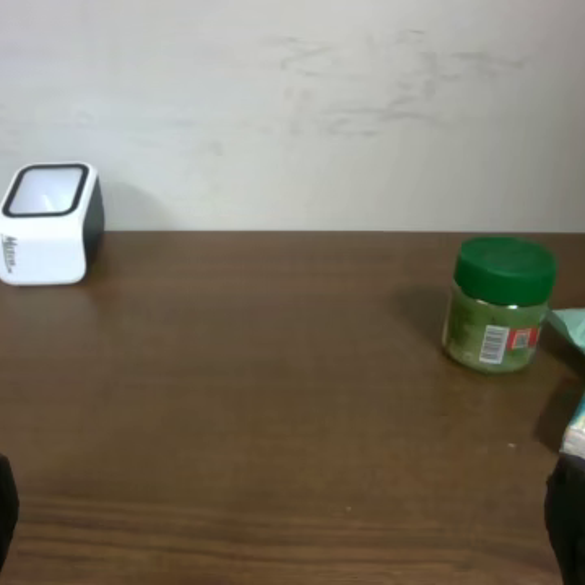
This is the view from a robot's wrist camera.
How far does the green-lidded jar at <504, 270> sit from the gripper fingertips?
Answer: 30.2 cm
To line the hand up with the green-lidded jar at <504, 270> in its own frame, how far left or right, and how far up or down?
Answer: right by 15.1 cm, down by 6.2 cm
